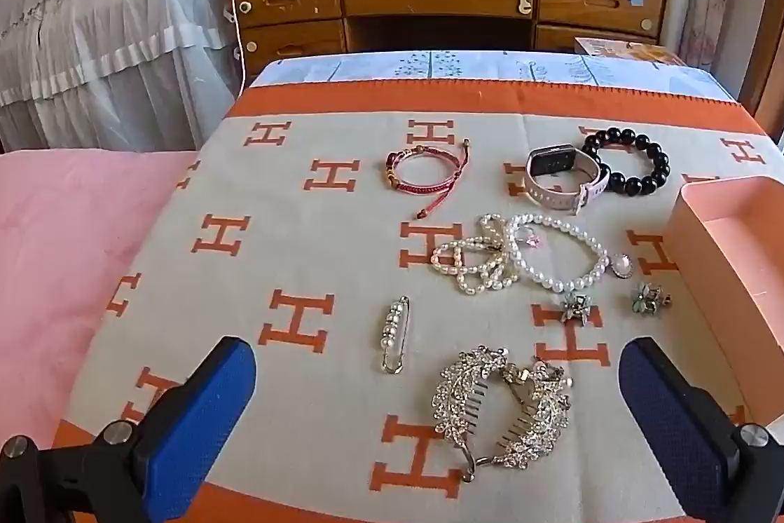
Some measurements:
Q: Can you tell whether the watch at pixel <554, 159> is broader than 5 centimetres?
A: yep
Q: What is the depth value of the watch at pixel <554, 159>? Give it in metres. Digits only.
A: 0.353
